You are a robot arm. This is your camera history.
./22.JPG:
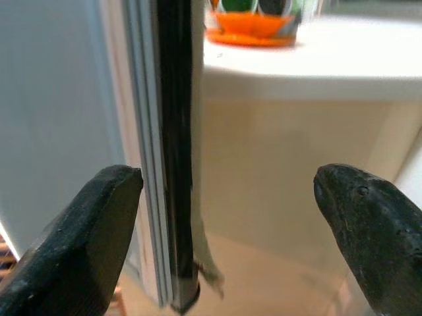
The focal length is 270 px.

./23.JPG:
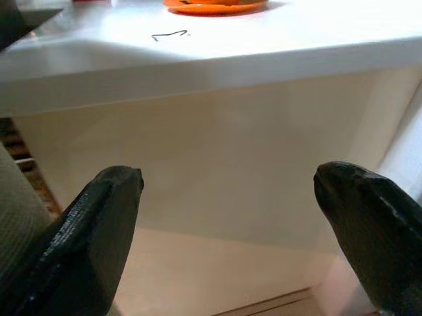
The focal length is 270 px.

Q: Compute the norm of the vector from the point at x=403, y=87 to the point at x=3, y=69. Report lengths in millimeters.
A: 485
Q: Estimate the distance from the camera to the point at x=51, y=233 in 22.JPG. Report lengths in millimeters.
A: 60
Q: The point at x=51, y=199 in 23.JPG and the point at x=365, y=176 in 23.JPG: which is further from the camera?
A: point at x=51, y=199 in 23.JPG
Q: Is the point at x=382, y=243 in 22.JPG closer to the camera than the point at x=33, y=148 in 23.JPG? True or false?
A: true
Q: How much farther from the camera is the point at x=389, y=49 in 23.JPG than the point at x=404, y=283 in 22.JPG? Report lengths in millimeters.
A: 245
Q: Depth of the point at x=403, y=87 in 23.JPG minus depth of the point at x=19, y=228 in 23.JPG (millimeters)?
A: 297
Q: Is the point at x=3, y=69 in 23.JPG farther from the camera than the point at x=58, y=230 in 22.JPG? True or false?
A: true
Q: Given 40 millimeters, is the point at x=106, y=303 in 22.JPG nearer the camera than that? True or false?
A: false
